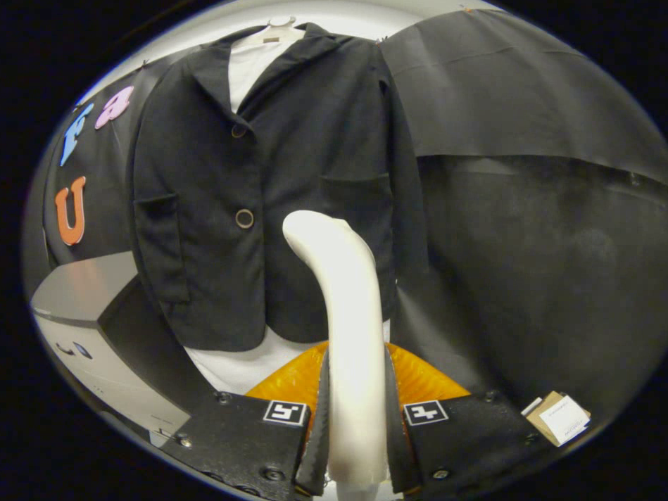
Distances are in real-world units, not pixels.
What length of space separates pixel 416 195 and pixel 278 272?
0.233m

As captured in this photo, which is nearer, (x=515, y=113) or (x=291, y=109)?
(x=291, y=109)

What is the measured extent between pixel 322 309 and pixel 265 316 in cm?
7.9

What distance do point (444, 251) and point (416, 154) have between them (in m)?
0.315

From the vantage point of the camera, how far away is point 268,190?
251 millimetres

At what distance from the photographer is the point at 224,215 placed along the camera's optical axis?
9.60 inches

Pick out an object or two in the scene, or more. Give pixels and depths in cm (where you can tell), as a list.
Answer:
- white mannequin torso (253, 60)
- black jacket (272, 180): 25.1 cm
- garment steamer (341, 293)

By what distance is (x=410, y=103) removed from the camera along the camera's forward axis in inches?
19.97

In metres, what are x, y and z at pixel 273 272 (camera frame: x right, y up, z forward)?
(-0.076, -0.031, 0.275)

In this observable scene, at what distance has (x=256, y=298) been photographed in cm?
27.2

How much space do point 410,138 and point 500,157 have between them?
9.42 inches

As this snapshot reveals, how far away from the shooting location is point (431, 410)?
0.056m

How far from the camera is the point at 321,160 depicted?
10.21 inches

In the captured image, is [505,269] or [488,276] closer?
[505,269]

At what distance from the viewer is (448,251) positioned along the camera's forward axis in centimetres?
54.6

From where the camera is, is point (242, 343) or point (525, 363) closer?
point (242, 343)

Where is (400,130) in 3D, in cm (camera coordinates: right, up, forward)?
(9.3, 21.0, 28.7)

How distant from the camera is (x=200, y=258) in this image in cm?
24.6
